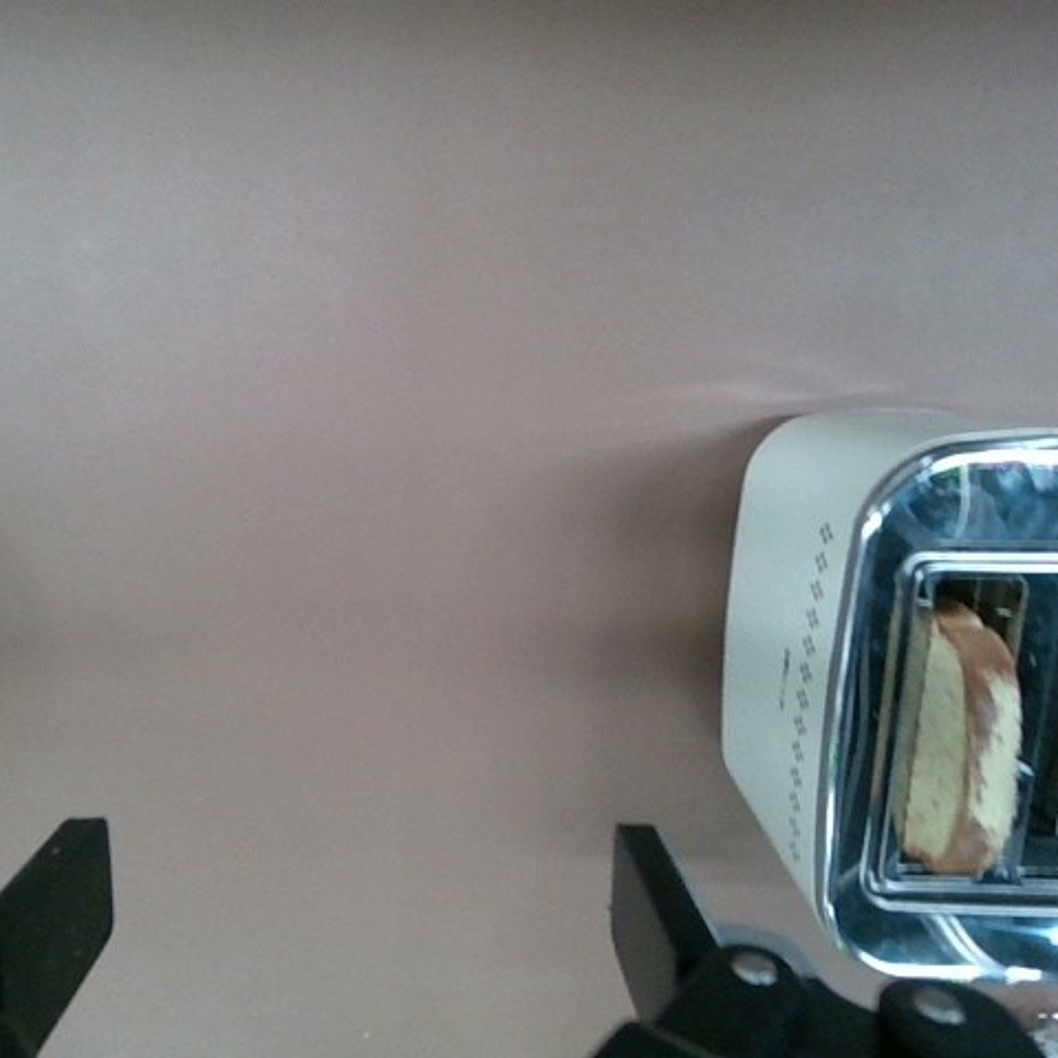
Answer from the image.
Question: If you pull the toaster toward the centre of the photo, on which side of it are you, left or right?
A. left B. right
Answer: A

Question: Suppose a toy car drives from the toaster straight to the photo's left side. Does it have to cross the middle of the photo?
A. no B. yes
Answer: B

